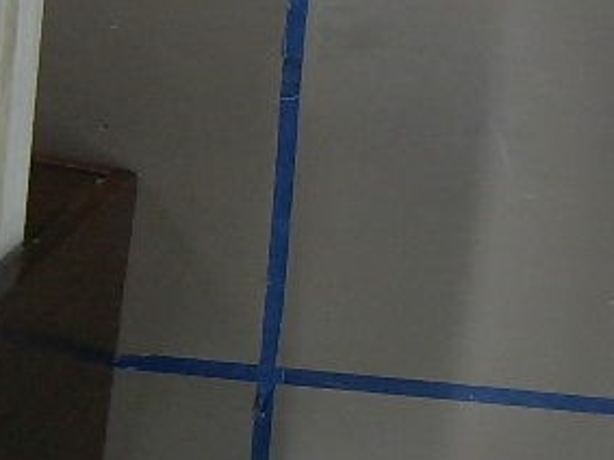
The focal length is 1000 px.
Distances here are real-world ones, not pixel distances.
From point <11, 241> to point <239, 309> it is 16.5cm.
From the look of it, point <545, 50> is 48.9cm from the camera.
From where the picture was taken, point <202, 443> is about 58.7cm away.
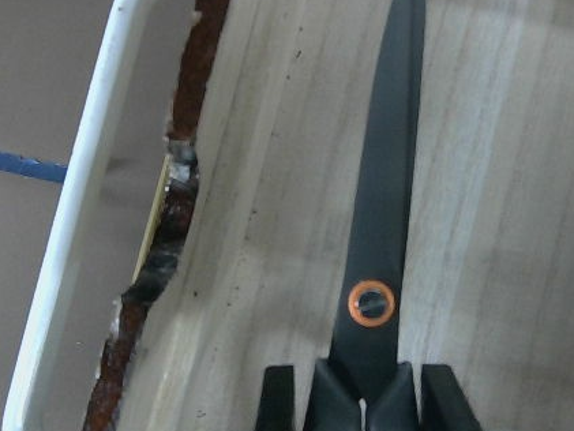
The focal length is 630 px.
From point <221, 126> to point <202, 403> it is 10.3cm.
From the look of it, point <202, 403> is 22.4cm from the camera.
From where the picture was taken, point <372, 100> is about 15.9cm away.
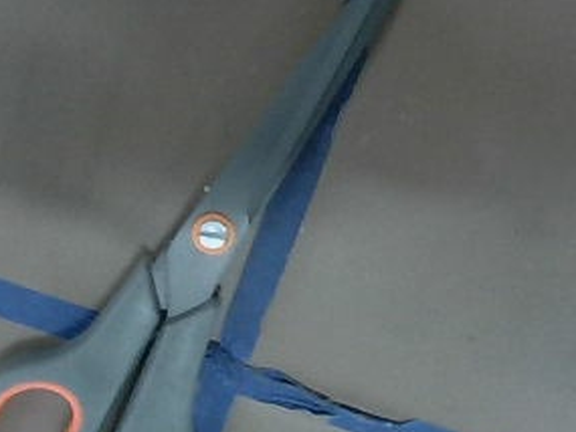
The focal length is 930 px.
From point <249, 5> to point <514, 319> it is 10.7cm.
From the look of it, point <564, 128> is 23.5cm from the camera.
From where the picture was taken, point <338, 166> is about 23.7cm away.
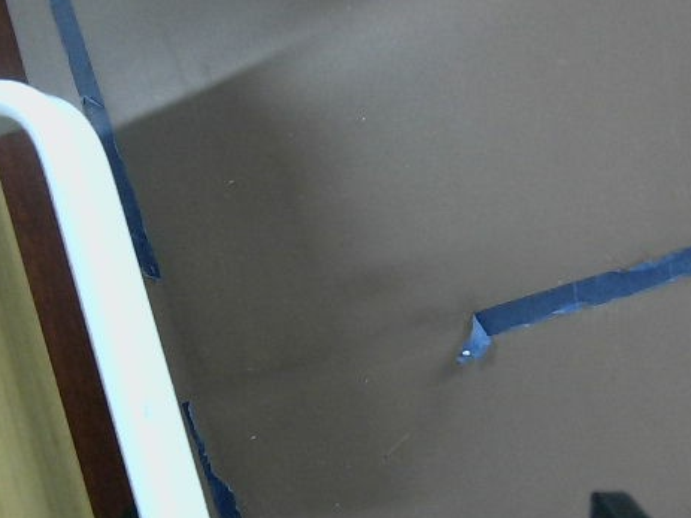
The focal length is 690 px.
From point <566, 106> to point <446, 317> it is 8.5cm.
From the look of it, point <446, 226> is 25.3cm from the camera.
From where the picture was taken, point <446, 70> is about 25.0cm away.
